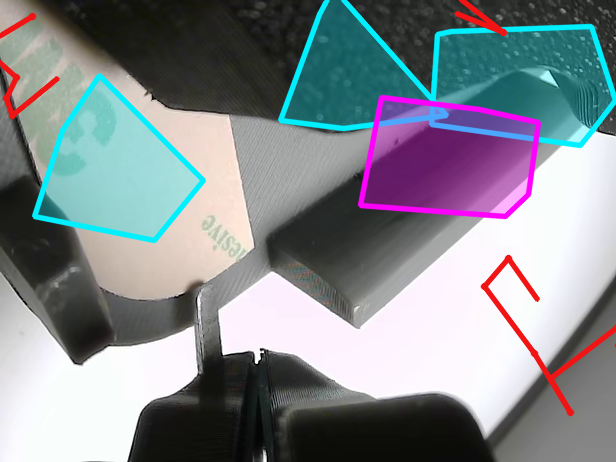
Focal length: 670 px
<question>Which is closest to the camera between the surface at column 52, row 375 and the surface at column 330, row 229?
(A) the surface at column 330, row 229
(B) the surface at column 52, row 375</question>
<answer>A</answer>
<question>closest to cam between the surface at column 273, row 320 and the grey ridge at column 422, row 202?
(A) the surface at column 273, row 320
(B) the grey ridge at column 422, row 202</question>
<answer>B</answer>
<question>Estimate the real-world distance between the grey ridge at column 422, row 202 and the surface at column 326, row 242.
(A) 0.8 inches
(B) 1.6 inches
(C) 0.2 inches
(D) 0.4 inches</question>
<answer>A</answer>
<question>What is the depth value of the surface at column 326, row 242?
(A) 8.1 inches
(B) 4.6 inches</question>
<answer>B</answer>
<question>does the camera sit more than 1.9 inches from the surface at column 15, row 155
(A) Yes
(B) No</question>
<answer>A</answer>
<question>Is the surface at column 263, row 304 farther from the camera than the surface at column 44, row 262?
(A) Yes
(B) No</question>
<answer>A</answer>
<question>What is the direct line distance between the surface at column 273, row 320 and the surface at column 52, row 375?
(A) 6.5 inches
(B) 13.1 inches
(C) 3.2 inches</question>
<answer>C</answer>
